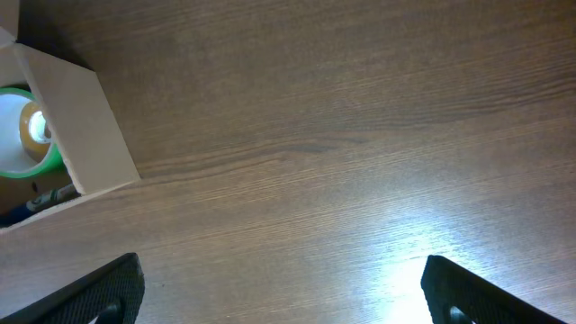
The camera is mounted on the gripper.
(1) distance camera the spot at pixel (517, 257)
No need to be exact.
Solution: 0.36 m.
(2) distance camera the spot at pixel (303, 171)
No need to be exact.
Solution: 0.35 m.
(3) Depth of the spot at pixel (125, 124) from the viewer? No need to be exact.
Solution: 0.34 m.
(4) How distant is the spot at pixel (219, 178) from the spot at pixel (125, 124)? No need to be exact.
Solution: 0.13 m.
(5) What is the distance between the camera and the spot at pixel (219, 178)? No need to be exact.
Solution: 0.35 m.
(6) What is the true 3D distance from the spot at pixel (501, 103) to the spot at pixel (370, 247)? No need to be exact.
Solution: 0.23 m.
(7) How far away does the spot at pixel (290, 158) sit from the point where this was shot? No need to be exact.
Solution: 0.35 m.
